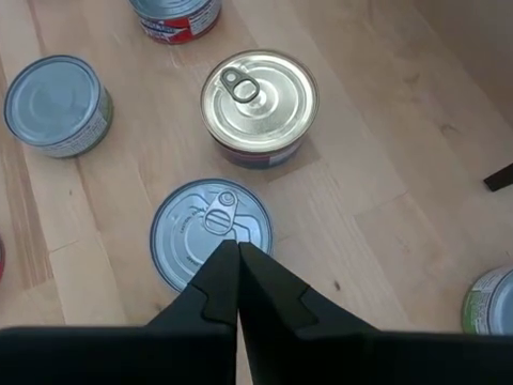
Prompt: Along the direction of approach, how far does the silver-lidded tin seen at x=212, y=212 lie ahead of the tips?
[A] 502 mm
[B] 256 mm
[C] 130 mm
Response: [C] 130 mm

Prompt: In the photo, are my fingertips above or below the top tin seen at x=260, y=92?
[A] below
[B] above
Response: [A] below

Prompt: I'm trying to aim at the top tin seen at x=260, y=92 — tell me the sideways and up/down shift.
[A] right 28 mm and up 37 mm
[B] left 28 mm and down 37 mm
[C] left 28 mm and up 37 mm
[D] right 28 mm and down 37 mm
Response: [A] right 28 mm and up 37 mm

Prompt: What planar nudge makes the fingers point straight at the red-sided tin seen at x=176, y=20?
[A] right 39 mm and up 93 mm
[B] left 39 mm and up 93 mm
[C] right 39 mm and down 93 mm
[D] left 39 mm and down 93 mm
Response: [B] left 39 mm and up 93 mm

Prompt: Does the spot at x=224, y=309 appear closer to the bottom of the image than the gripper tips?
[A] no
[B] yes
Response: [B] yes

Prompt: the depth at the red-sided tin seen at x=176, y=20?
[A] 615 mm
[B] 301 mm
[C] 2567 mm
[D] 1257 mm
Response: [B] 301 mm

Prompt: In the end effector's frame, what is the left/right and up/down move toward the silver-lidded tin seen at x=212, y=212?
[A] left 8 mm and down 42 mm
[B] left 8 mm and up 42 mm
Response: [A] left 8 mm and down 42 mm

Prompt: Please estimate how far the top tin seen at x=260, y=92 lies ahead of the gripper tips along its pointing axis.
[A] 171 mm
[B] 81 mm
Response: [A] 171 mm

